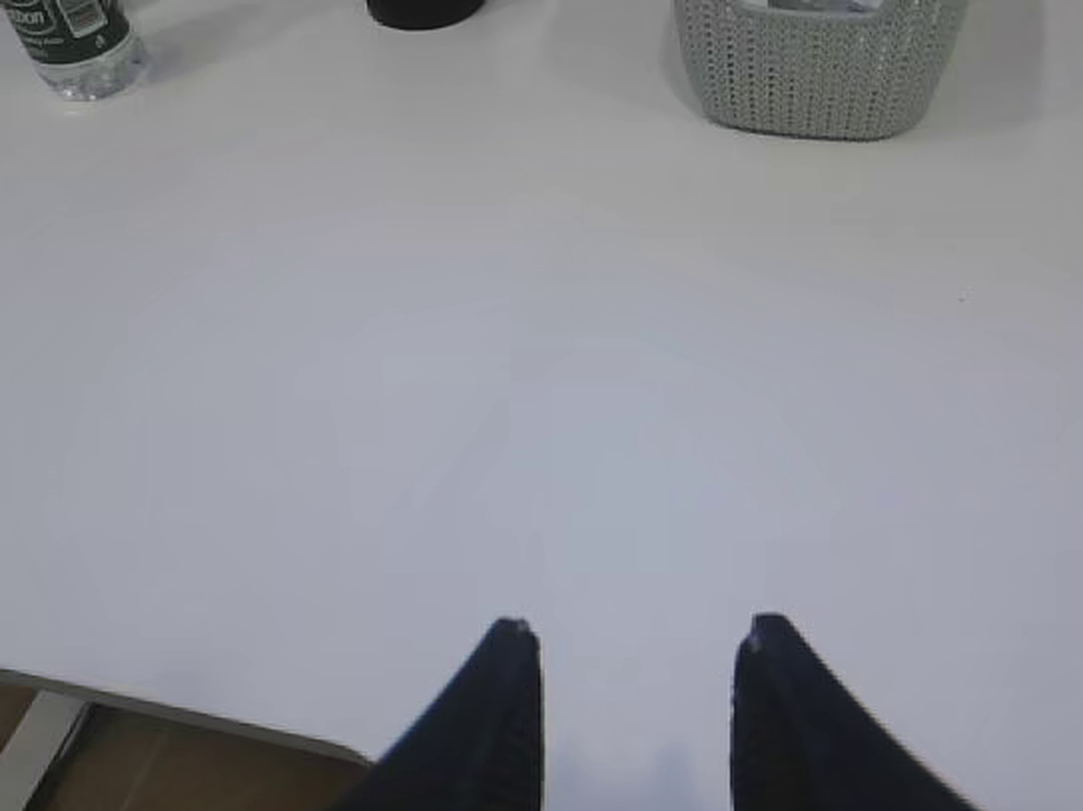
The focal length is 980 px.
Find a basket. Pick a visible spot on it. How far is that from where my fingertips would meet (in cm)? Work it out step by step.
Where the fingertips would meet: at (632, 646), depth: about 12.1 cm
Basket: at (852, 74), depth: about 48.2 cm
Forward = object depth - fingertip depth = 48.2 - 12.1 = 36.1 cm
Right of the fingertips: about 10.4 cm
Down from the fingertips: about -20.5 cm
Straight-line distance = sqrt(forward^2 + right^2 + down^2) = sqrt(36.1^2 + 10.4^2 + (-20.5)^2) = 42.8 cm
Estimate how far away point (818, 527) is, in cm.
37.9
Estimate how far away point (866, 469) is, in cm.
39.3
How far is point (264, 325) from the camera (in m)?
0.465
